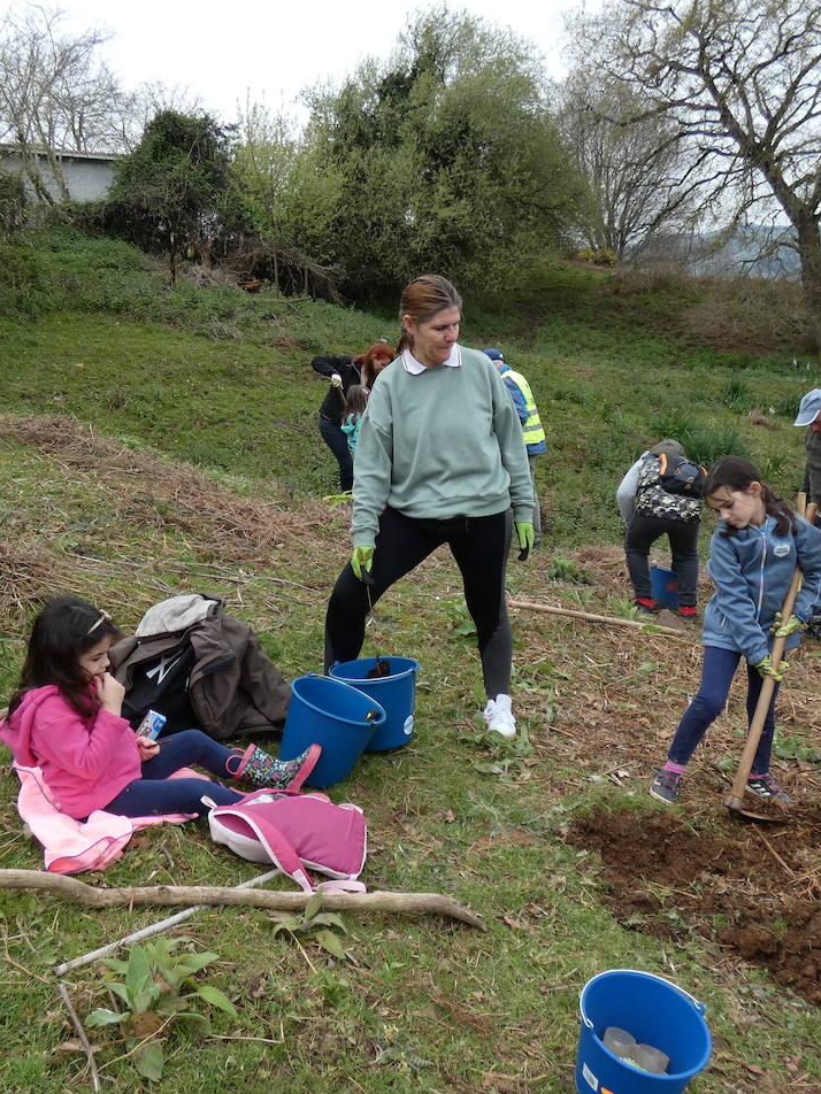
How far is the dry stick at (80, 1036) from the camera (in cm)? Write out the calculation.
Opposite edges: (62, 982), (101, 1089)
Real size ~ 27.7 cm
Size in the image = sqrt((101 - 62)**2 + (1089 - 982)**2) = 114 px
Focal length ~ 820 px
Distance from the camera = focal length * real size / size in the image = 820 * 27.7 / 114 = 199.2 cm
